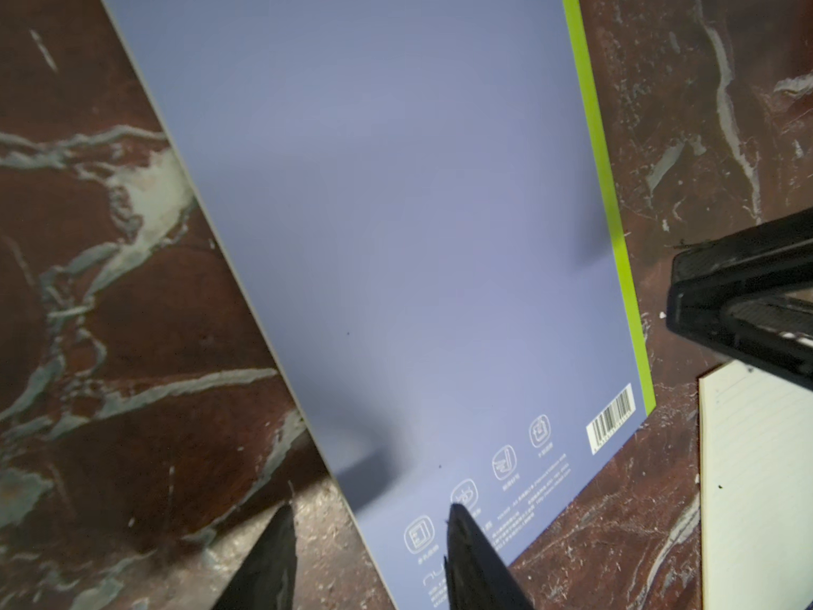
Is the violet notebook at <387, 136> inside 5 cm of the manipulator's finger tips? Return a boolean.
false
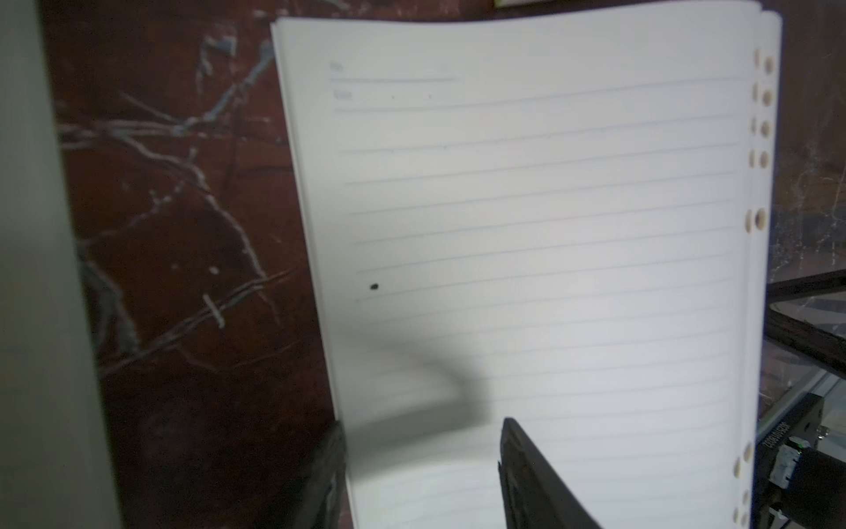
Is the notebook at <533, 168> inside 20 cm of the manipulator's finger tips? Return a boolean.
true
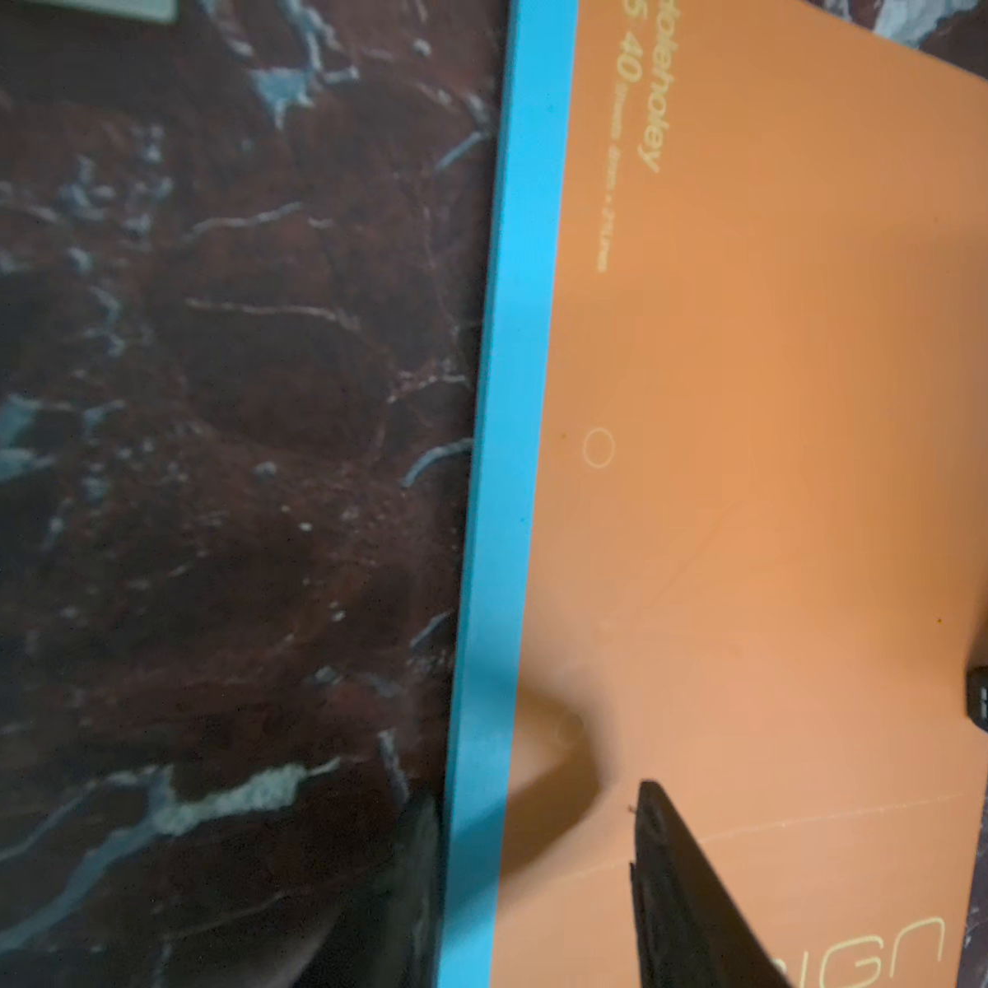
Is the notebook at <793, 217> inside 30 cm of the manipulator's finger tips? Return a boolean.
true
